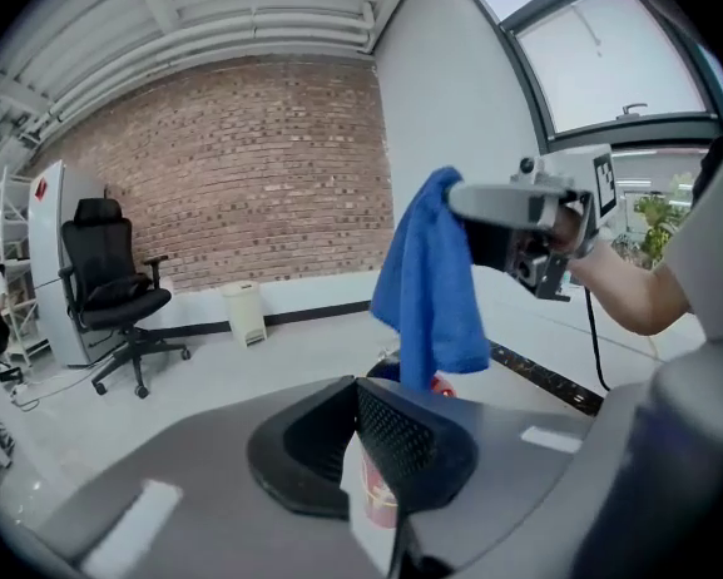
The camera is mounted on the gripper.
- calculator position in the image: not in view
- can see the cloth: yep
